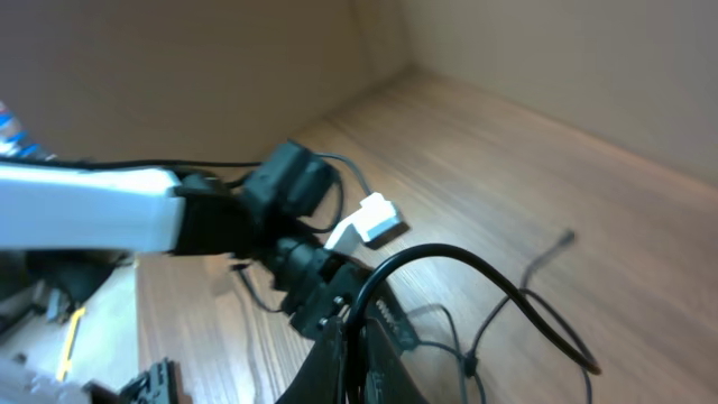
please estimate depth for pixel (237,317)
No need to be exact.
It's 56 cm away.
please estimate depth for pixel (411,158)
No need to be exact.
It's 68 cm away.
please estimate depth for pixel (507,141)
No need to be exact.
It's 63 cm away.
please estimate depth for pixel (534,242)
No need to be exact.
It's 48 cm away.
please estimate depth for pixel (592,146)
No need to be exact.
It's 56 cm away.
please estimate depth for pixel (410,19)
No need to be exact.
It's 82 cm away.
